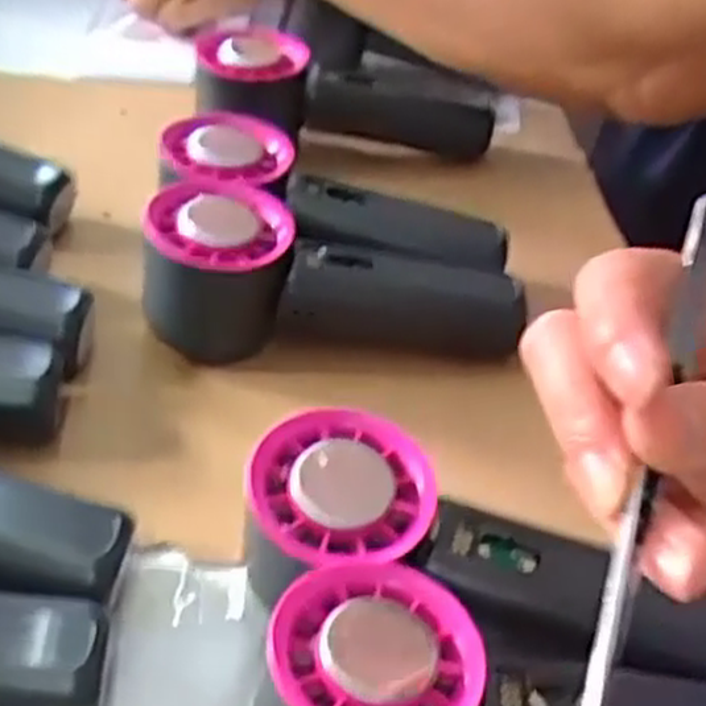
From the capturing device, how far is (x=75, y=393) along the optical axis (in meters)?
0.399

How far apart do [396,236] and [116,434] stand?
14.7cm

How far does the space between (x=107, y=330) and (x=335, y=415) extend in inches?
5.74

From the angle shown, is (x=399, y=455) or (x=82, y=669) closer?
(x=82, y=669)

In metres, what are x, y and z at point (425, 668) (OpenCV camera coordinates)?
(0.019, 0.083, 0.261)

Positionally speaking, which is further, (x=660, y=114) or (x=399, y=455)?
(x=660, y=114)

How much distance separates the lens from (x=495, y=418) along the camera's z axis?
16.50 inches

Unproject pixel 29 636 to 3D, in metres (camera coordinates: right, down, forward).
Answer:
(-0.092, 0.080, 0.281)

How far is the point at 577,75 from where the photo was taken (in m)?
0.490

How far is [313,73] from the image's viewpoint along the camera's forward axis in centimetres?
54.3

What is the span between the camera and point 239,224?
0.403 m

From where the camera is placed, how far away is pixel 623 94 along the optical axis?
490mm

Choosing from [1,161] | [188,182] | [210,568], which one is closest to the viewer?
[210,568]

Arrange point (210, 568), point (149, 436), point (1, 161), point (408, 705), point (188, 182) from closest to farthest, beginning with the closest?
point (408, 705) < point (210, 568) < point (149, 436) < point (188, 182) < point (1, 161)

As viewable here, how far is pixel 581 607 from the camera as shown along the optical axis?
12.08 inches

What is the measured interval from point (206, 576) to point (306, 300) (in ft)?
0.402

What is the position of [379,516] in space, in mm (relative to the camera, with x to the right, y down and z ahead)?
(8, 49, 300)

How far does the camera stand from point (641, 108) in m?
0.496

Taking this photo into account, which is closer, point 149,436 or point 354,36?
point 149,436

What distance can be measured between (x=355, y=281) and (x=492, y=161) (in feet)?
0.566

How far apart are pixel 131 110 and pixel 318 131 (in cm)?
12.3

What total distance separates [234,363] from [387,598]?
164 mm

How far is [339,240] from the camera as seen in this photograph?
42.6cm
